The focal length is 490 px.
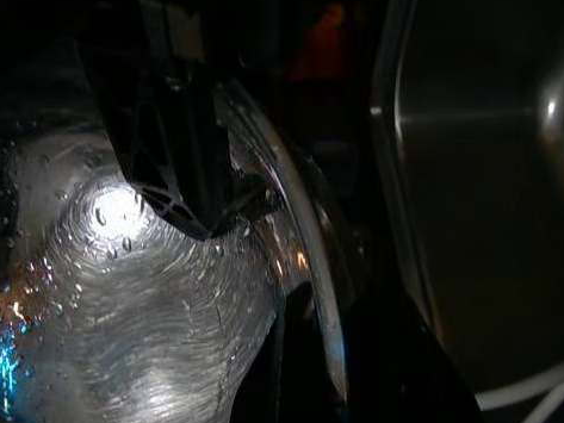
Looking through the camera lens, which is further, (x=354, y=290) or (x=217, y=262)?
(x=217, y=262)

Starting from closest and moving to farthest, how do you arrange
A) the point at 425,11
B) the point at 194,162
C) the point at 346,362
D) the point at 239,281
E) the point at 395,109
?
the point at 346,362, the point at 194,162, the point at 239,281, the point at 425,11, the point at 395,109

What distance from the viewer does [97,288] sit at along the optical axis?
0.511 feet

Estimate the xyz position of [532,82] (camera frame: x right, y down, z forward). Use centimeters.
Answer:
(25.3, -13.0, 48.8)

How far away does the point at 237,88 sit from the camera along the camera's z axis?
0.285ft

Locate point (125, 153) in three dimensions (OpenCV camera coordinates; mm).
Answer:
(-35, -13, 111)

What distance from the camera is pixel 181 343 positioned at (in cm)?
14.5

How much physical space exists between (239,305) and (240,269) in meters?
0.011

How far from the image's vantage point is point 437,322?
446 mm

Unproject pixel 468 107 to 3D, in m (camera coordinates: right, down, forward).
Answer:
(0.197, -0.110, 0.516)

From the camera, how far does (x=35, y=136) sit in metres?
0.147

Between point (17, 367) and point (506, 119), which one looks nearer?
point (17, 367)

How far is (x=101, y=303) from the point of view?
0.156m

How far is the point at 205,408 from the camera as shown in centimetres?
13.8

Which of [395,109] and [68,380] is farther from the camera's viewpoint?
[395,109]

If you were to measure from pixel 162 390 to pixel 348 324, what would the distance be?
8.9 centimetres

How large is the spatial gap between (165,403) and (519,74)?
47.7 centimetres

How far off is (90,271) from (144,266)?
1.9cm

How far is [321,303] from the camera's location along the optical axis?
7.8cm

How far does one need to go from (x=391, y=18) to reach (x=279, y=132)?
0.421 meters

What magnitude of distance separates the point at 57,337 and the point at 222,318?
0.194ft

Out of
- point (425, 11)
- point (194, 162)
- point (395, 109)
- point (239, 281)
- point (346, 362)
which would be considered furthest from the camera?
point (395, 109)

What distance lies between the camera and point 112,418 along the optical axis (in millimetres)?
148
